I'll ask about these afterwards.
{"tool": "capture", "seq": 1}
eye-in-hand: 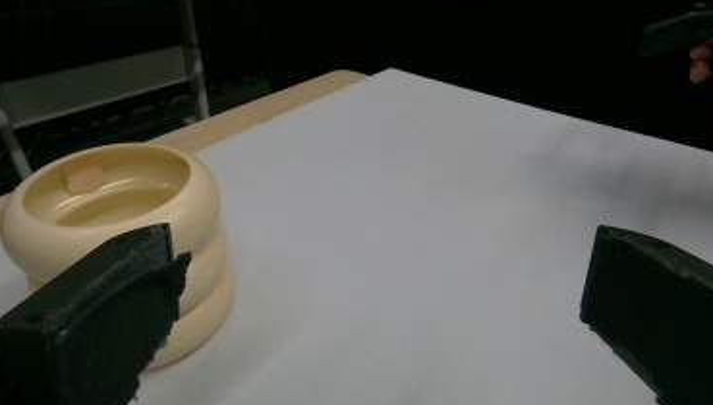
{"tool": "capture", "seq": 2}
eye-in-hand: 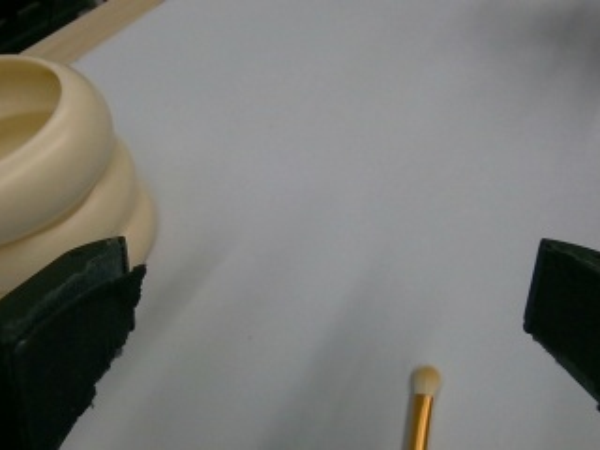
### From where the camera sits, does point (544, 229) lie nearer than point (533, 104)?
yes

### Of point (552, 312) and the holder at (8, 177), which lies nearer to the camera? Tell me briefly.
Point (552, 312), by the look of it.

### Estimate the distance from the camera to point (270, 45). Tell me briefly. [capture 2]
Roughly 14.4in from the viewpoint.

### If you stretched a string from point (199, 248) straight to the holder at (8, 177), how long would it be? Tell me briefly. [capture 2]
About 4.3in.

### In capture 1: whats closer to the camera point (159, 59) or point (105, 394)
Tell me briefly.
Point (105, 394), I think.

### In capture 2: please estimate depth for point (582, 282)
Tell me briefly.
Estimated at 3.0in.

